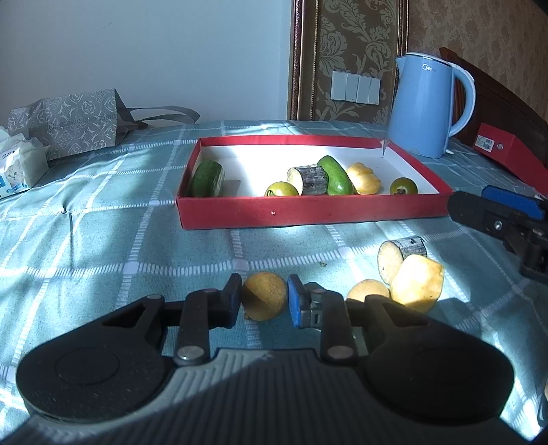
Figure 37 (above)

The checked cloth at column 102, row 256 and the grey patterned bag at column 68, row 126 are 15.0 inches apart.
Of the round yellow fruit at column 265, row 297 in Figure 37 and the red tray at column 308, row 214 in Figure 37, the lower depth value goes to the round yellow fruit.
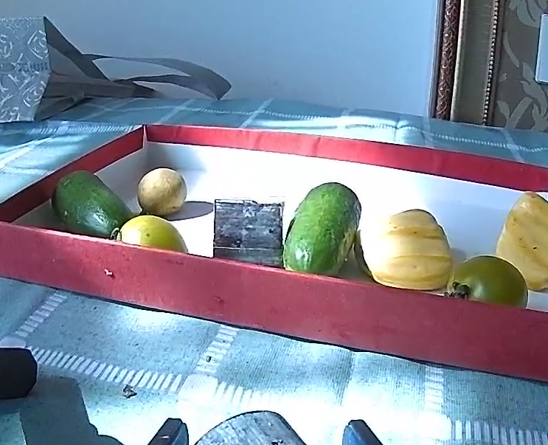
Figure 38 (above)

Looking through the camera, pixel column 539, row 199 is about 10.2 inches away.
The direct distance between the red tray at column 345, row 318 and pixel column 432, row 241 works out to 3.0 inches.
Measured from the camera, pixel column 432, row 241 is 10.4 inches away.
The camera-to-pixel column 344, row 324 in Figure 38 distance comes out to 8.5 inches.
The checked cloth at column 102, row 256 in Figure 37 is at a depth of 7.4 inches.
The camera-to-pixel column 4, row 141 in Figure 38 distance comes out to 20.0 inches.
